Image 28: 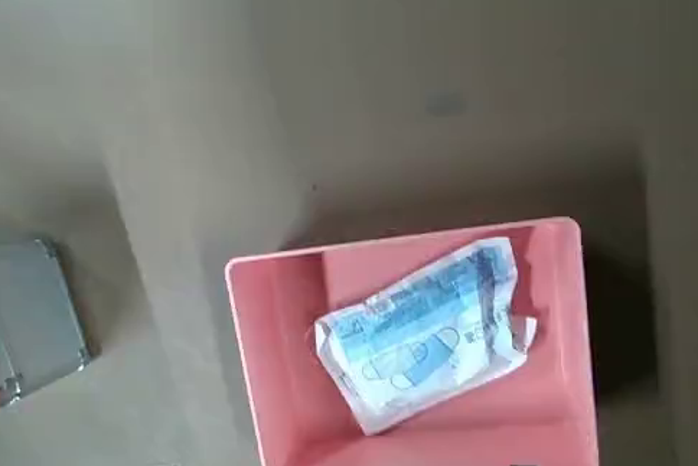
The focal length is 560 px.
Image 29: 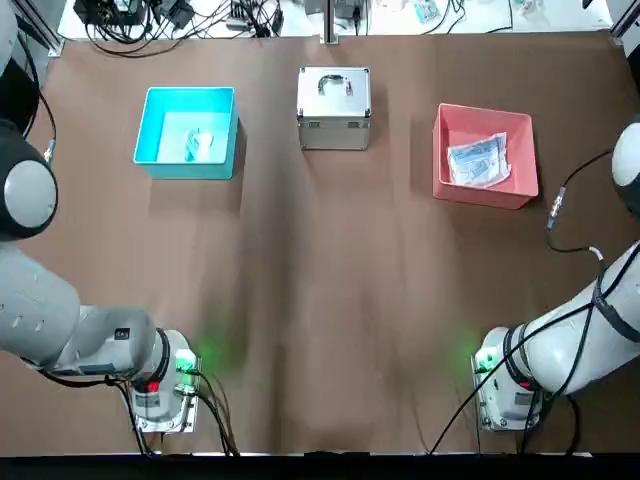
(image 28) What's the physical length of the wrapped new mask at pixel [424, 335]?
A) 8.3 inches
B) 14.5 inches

A) 8.3 inches

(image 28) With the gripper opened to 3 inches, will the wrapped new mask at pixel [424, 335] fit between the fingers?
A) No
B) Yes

A) No

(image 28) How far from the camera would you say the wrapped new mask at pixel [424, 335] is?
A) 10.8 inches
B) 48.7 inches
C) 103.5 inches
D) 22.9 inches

D) 22.9 inches

